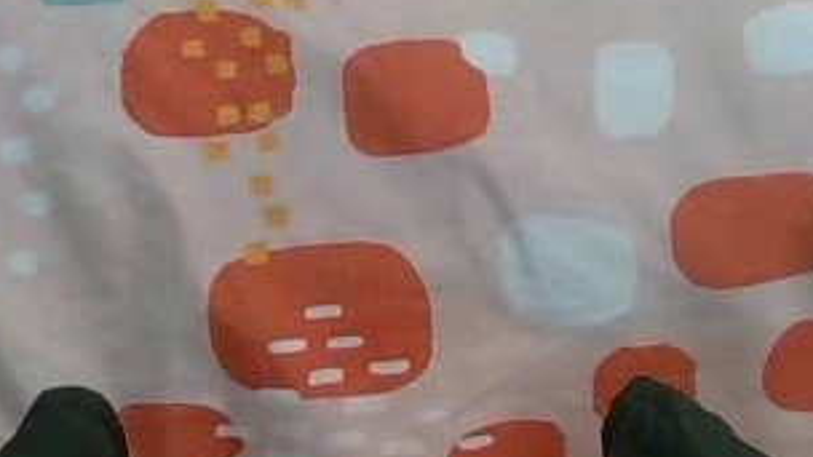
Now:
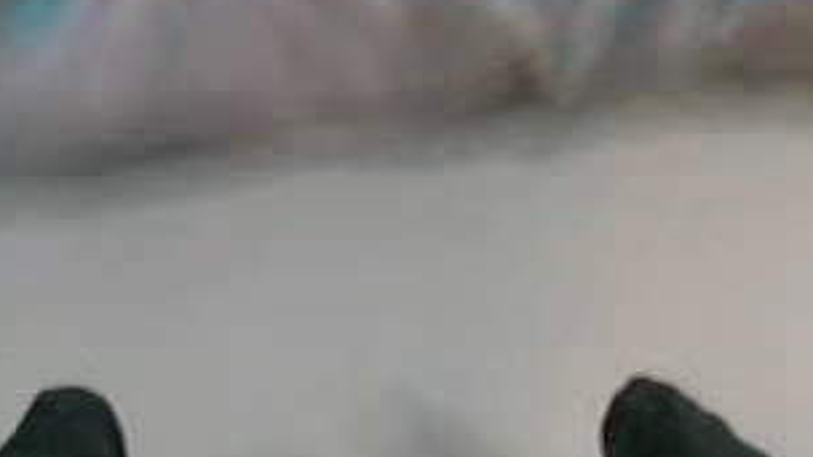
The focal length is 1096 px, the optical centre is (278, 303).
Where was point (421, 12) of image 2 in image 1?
out of view
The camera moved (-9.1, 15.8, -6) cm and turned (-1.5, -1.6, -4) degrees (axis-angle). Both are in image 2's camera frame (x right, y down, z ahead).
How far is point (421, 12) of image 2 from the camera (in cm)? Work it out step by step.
In image 1: out of view, so can't triangulate
Estimated depth ~ 32.7 cm
